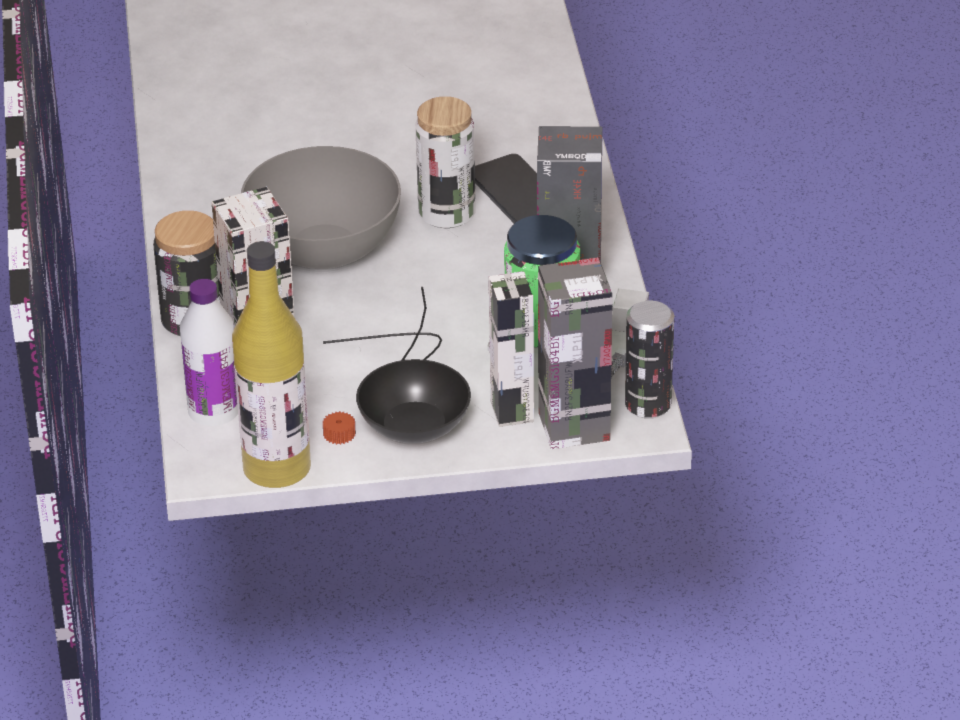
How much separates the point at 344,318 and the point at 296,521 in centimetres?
74.9

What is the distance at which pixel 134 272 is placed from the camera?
4.836 metres

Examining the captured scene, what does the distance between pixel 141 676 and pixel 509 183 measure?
843mm

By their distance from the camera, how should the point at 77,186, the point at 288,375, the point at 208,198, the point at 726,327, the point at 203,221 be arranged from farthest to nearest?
the point at 77,186 → the point at 726,327 → the point at 208,198 → the point at 203,221 → the point at 288,375

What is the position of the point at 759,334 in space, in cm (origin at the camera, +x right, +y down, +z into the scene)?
(41.7, -3.8, 469.6)

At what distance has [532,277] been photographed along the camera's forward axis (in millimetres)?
3579

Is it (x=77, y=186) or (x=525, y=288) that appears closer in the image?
(x=525, y=288)

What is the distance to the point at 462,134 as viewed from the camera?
12.303ft

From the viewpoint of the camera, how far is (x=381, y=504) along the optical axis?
14.481 ft

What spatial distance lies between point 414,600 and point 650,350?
894 mm

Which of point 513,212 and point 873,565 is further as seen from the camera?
point 873,565

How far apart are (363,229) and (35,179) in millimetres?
408

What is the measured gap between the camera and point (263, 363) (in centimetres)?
335.5

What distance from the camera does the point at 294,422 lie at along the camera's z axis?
11.220ft

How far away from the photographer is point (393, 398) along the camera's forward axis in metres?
3.568

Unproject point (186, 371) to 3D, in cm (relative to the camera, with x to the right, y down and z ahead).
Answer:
(-32.8, 1.3, 351.8)

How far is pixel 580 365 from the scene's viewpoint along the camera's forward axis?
3.442 m
